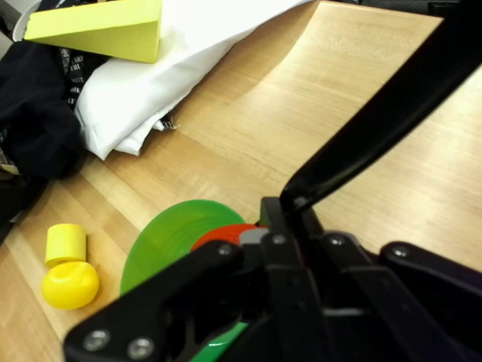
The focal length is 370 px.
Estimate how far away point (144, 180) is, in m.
0.393
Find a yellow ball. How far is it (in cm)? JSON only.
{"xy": [71, 281], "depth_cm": 33.8}
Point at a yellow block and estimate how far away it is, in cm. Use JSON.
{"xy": [111, 28], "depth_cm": 39.1}
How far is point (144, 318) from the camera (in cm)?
8.8
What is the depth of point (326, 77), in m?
0.328
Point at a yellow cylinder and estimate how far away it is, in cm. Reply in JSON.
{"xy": [67, 234], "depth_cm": 37.6}
